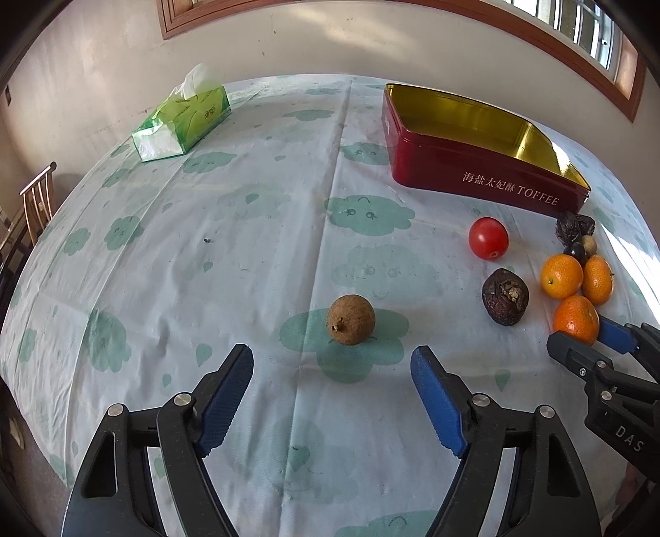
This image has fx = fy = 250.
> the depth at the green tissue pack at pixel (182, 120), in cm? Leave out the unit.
22.9
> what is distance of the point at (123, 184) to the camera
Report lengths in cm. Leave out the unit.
23.8
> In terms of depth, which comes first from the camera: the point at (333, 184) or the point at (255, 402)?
point at (255, 402)
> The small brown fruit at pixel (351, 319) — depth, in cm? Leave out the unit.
11.8
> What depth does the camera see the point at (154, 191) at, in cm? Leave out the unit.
21.9
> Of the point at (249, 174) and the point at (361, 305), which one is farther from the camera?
point at (249, 174)
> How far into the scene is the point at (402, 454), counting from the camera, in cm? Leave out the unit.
10.0
